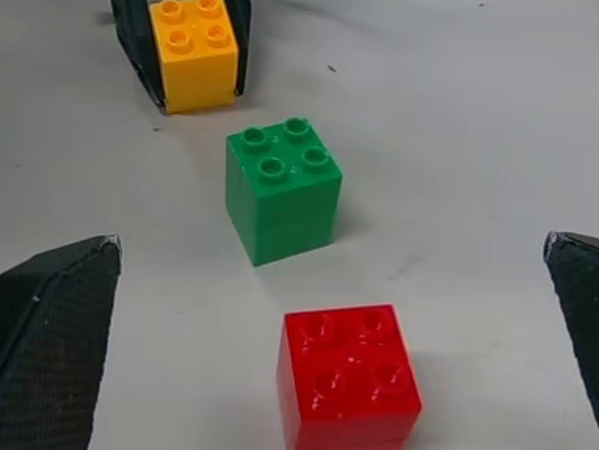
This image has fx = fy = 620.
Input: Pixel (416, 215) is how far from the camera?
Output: 9.5 inches
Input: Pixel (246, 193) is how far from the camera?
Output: 8.0 inches
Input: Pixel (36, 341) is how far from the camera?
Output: 2.7 inches
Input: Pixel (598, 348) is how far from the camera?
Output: 3.6 inches
